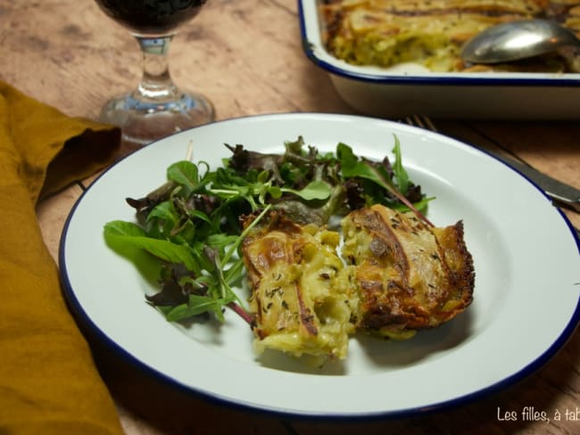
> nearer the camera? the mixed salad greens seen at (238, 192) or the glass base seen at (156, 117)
The mixed salad greens is closer to the camera.
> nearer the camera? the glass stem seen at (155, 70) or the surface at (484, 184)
The surface at (484, 184) is closer to the camera.
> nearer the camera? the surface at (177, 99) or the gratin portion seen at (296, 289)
The gratin portion seen at (296, 289) is closer to the camera.
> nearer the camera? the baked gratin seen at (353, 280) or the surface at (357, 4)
The baked gratin seen at (353, 280) is closer to the camera.
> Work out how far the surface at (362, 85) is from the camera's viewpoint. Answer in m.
Its depth is about 0.665 metres.
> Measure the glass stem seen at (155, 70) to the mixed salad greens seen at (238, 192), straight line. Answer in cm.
Straight line: 16.6 centimetres.
